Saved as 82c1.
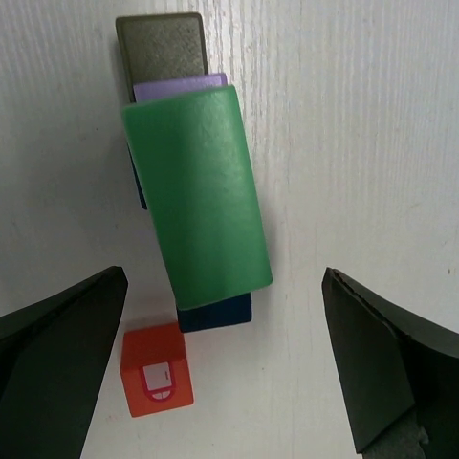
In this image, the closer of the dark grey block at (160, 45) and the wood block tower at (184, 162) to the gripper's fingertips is the wood block tower.
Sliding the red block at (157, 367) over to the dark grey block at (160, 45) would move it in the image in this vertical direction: up.
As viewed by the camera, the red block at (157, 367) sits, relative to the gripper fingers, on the left.
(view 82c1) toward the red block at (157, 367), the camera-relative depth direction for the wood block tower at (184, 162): farther
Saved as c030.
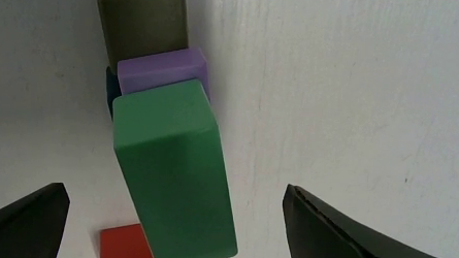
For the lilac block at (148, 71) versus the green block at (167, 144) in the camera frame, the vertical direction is up.
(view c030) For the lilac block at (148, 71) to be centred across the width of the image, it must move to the right.
